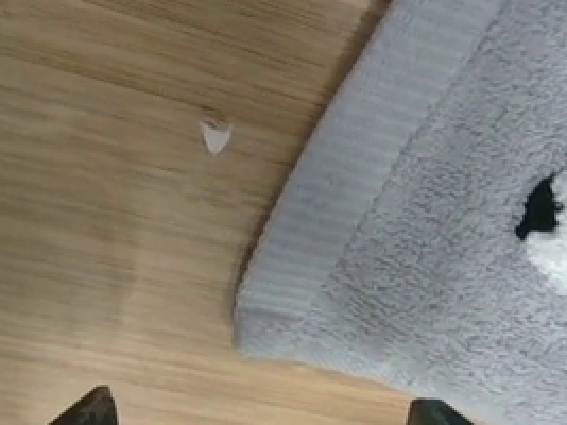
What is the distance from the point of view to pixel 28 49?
0.421 ft

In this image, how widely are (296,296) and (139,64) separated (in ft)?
0.171

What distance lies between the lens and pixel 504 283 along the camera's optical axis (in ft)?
0.530

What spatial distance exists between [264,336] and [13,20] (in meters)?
0.073

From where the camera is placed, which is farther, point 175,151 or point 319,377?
point 319,377

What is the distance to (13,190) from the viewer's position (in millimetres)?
141

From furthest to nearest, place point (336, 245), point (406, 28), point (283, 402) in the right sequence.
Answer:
point (283, 402)
point (336, 245)
point (406, 28)

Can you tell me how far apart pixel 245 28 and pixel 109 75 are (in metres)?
0.022

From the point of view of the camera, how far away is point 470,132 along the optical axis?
0.468 feet

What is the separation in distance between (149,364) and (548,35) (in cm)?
9.4

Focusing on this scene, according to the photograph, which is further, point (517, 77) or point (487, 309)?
point (487, 309)

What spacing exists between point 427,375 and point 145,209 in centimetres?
7.0

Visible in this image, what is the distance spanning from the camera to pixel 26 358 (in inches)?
6.33

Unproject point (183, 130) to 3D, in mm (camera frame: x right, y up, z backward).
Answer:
(-16, 13, -138)

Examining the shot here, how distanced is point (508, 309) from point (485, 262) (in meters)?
0.014

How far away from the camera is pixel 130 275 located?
0.152m

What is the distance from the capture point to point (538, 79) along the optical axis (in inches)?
5.45

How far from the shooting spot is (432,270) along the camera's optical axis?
15.7 cm

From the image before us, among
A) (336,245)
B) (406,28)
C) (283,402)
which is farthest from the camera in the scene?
(283,402)

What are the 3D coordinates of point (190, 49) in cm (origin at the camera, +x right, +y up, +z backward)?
(-1.4, 2.4, -13.1)

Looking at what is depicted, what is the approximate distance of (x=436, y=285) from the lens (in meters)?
0.160

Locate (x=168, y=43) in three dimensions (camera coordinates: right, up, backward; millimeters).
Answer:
(-17, 25, -130)

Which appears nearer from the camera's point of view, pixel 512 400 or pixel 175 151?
pixel 175 151
